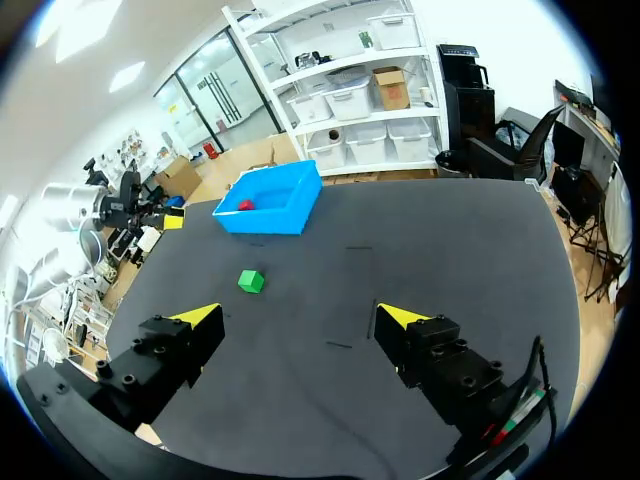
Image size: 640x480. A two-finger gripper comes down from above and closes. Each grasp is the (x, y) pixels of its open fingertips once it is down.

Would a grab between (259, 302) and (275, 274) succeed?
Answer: No

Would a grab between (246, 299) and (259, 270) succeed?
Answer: Yes

